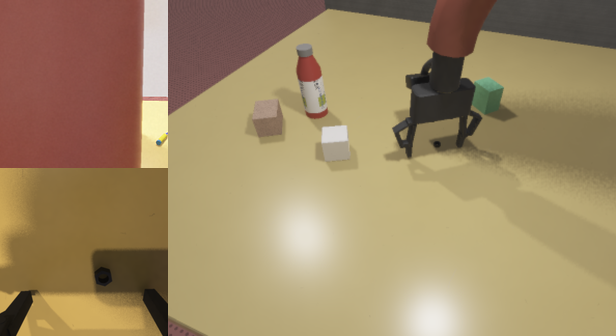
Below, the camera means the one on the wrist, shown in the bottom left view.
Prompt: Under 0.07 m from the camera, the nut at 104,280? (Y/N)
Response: N

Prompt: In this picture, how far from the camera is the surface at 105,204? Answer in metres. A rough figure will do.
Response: 0.09

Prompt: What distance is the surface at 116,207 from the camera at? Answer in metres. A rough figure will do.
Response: 0.09

